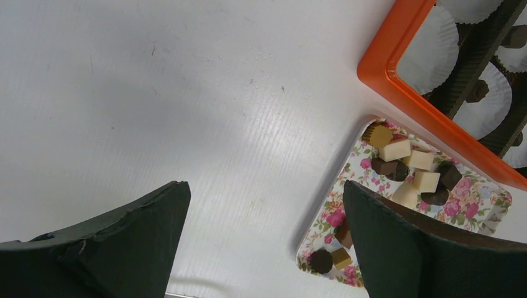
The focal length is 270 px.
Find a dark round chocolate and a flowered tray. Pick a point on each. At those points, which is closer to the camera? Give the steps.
Dark round chocolate: pixel (320, 262), depth ~ 34.1 cm
Flowered tray: pixel (475, 209), depth ~ 40.6 cm
Comparison: 34.1 < 40.6
Closer to the camera: dark round chocolate
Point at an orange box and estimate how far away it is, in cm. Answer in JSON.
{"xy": [467, 145], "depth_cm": 31.5}
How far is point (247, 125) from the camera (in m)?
0.291
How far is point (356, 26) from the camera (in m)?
0.293
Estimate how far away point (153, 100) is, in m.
0.263
